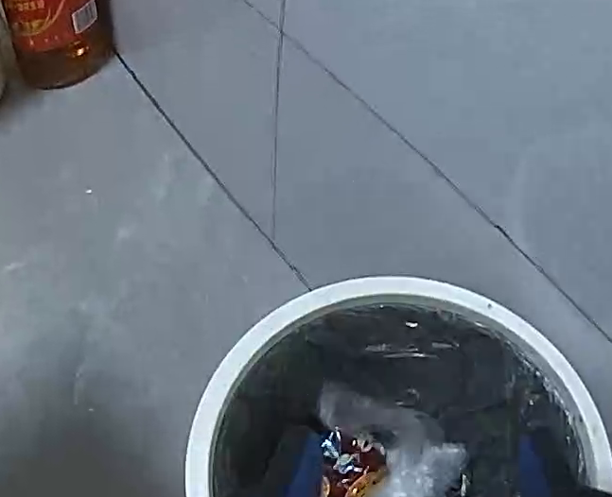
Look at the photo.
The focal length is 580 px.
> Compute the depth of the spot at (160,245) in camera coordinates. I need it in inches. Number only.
27.8
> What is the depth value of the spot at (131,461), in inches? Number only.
21.9
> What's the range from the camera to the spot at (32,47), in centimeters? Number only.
78.3
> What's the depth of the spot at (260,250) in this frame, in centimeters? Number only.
70.6
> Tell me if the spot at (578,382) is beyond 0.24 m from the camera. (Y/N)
Y
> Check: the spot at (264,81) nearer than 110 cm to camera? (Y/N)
Y
